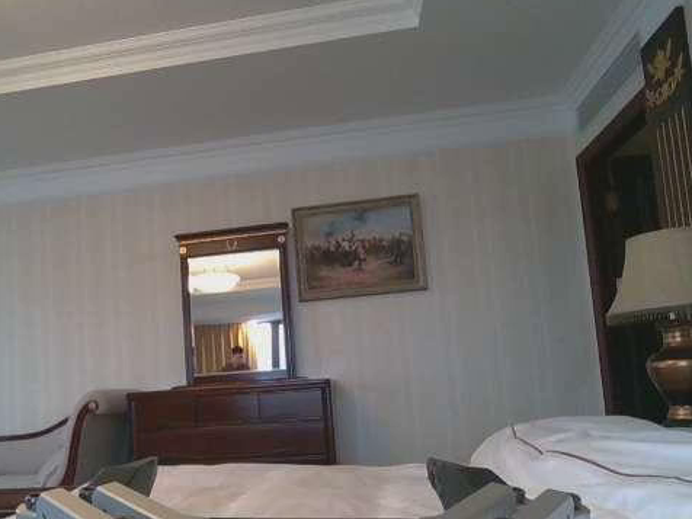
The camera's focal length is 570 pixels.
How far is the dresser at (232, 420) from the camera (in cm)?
312.5
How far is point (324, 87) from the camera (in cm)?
304.9
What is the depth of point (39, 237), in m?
3.799
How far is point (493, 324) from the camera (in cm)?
330.0
